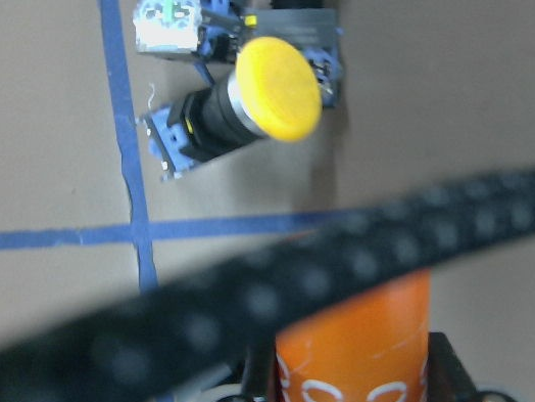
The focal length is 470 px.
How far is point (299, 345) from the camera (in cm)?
12.3
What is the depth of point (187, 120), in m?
0.187
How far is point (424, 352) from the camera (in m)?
0.128
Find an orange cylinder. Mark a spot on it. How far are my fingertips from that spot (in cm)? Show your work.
Where the fingertips would meet: at (347, 360), depth ≈ 16.0 cm
Orange cylinder: at (352, 361), depth ≈ 11.8 cm
Ahead = object depth - fingertip depth = 11.8 - 16.0 = -4.2 cm
Right of the fingertips ≈ -0.2 cm
Down from the fingertips ≈ -1.5 cm
Distance = √(ahead² + right² + down²) = √((-4.2)² + (-0.2)² + (-1.5)²) = 4.5 cm
